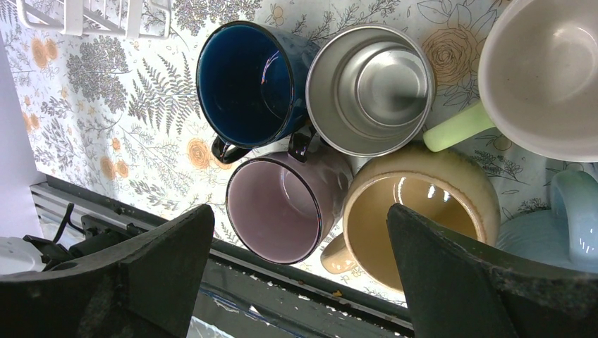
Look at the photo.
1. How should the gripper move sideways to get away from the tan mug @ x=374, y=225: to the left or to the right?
Left
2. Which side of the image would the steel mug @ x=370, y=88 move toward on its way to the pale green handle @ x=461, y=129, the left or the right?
Right
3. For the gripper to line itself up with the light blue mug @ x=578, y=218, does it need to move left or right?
Right
